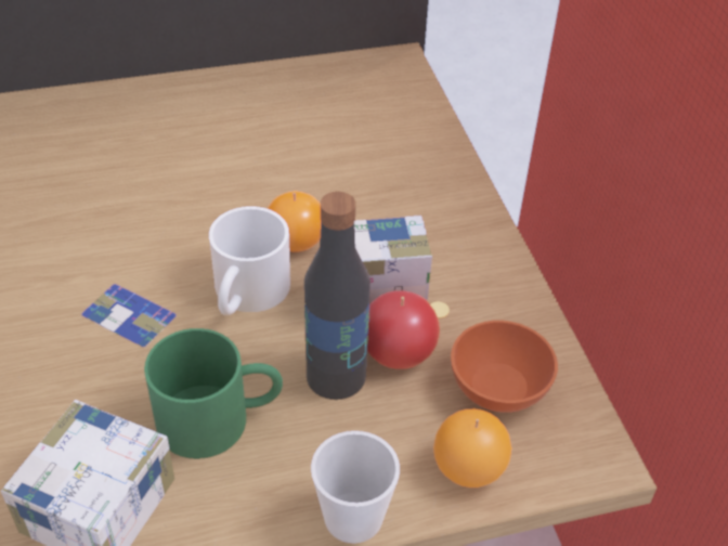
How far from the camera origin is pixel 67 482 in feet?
2.696

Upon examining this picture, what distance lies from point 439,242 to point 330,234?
0.319m

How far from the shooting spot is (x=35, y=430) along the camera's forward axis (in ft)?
3.079

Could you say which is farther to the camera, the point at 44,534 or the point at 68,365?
the point at 68,365

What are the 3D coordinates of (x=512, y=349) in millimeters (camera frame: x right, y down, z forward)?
(151, 77, 1003)

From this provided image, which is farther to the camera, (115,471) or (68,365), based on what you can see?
(68,365)

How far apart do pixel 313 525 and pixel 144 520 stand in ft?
0.486

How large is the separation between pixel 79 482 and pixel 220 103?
63.1 centimetres

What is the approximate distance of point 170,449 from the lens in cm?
92.2

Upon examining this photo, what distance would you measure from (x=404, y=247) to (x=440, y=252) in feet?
0.448

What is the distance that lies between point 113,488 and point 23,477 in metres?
0.077

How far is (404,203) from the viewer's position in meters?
1.180

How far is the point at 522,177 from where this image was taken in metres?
2.565

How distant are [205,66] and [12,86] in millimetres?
254

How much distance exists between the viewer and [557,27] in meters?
1.481

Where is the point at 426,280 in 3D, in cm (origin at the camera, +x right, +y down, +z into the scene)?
(6.4, 0.7, 101.0)

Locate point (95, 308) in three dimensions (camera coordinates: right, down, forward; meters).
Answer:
(-0.283, 0.037, 1.048)

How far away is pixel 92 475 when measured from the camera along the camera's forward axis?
32.57 inches

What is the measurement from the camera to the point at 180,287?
1074 millimetres

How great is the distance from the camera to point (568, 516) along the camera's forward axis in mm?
910
